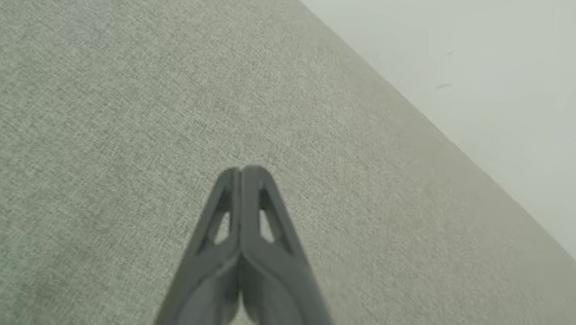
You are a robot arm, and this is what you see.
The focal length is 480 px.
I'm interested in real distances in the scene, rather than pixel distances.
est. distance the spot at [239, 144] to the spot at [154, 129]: 4.7 cm
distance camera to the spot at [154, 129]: 20.4 cm
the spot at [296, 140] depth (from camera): 27.1 cm
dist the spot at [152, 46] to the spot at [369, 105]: 19.8 cm
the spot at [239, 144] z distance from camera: 23.6 cm
